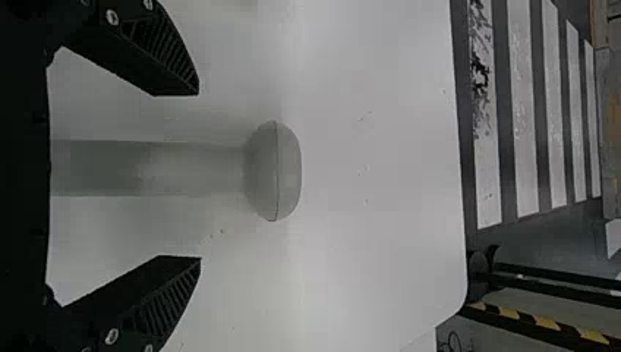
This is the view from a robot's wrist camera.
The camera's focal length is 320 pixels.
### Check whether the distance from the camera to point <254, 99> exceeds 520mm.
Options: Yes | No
No

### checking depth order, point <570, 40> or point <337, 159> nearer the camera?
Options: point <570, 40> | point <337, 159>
point <337, 159>

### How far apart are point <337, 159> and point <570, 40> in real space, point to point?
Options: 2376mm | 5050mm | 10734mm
5050mm

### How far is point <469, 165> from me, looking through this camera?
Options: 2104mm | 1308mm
2104mm

